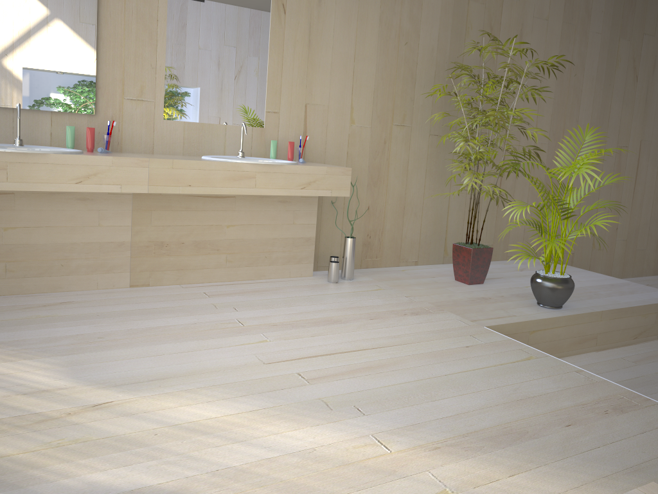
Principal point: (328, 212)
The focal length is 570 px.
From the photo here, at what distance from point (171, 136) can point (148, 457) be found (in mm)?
2199

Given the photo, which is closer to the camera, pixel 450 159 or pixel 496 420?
pixel 496 420

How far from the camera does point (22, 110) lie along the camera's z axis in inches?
119

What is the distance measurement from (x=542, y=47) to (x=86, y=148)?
3.75 m

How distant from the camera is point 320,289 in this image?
3571mm

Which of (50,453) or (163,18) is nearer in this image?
(50,453)

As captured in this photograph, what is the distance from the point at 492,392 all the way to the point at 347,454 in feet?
2.56

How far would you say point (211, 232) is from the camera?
3500 mm

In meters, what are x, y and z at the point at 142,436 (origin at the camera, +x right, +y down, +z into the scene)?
(-0.56, 0.67, 1.72)

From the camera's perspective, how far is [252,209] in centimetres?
361

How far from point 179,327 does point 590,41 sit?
446 cm

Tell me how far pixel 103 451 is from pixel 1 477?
253 millimetres

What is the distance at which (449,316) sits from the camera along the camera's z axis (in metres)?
3.19

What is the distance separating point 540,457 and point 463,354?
851mm

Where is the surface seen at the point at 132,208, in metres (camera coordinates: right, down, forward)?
(-1.12, -0.02, 3.25)

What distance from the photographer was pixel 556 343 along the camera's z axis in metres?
3.37

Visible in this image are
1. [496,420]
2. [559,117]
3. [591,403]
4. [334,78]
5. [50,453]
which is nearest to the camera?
[50,453]

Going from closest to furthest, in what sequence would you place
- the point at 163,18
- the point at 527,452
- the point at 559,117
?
the point at 527,452
the point at 163,18
the point at 559,117

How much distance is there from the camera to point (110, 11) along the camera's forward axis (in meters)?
3.17

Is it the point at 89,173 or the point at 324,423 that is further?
the point at 89,173

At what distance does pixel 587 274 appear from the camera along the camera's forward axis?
4.66 m

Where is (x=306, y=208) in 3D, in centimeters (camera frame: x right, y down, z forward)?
(-15, -3, 380)

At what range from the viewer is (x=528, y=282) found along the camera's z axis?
165 inches
